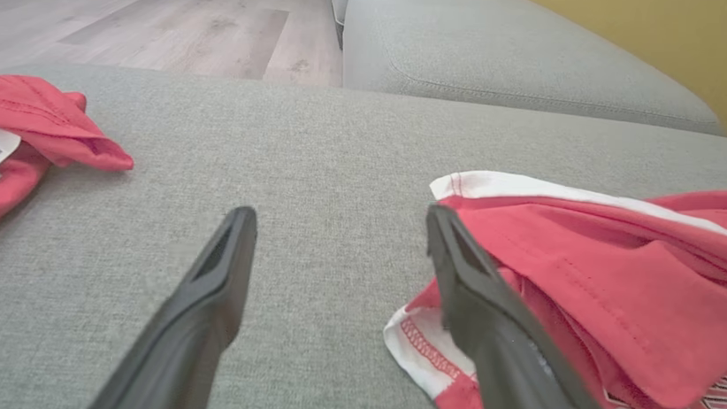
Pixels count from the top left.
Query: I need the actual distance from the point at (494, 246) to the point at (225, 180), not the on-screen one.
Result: approximately 15.0 cm
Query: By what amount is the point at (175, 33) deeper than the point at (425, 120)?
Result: approximately 126.6 cm
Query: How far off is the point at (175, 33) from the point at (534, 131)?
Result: approximately 165.0 cm
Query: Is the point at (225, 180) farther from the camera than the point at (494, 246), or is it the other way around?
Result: the point at (225, 180)
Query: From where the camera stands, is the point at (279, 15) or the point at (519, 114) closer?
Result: the point at (519, 114)
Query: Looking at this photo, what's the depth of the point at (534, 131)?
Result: approximately 37.7 cm
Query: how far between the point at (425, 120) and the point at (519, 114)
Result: approximately 11.9 cm
